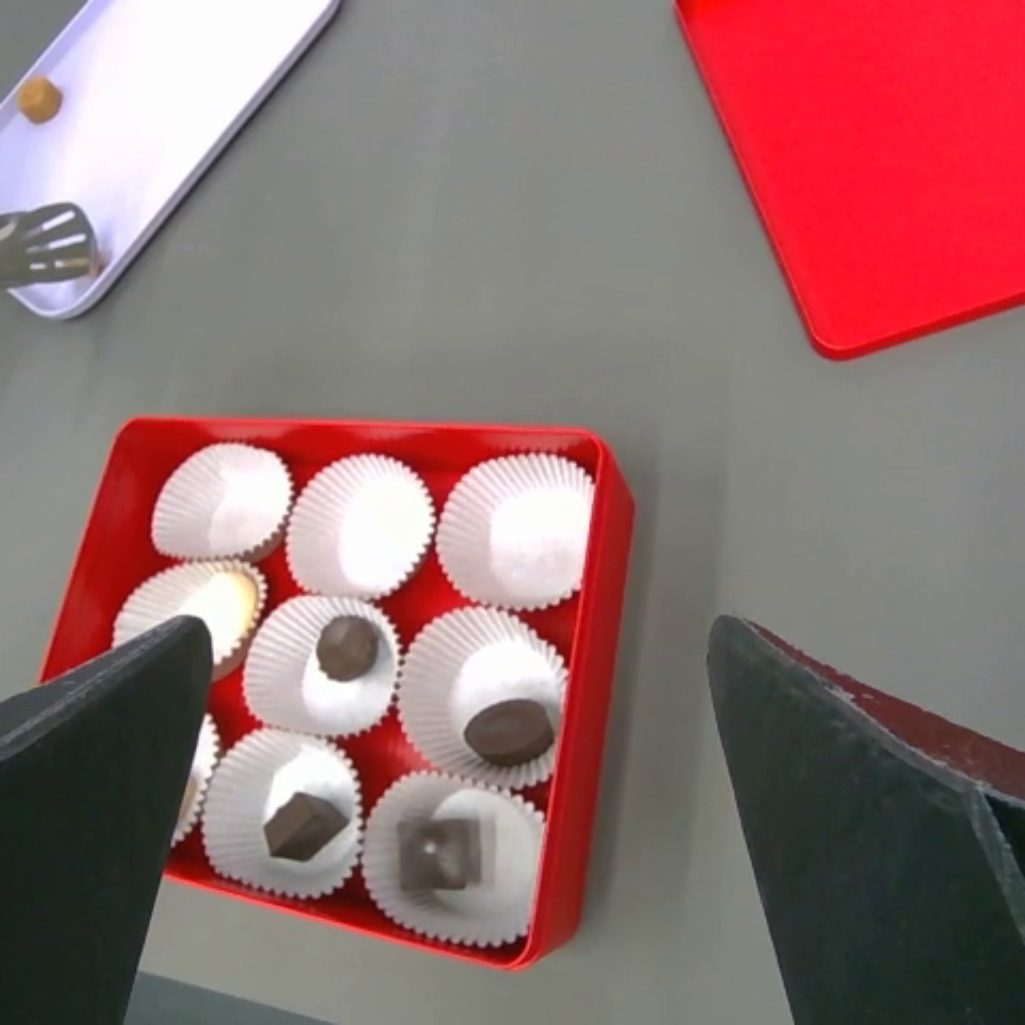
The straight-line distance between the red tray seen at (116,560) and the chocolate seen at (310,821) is 6in.
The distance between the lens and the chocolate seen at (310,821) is 14in.
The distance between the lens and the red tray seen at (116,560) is 16in.
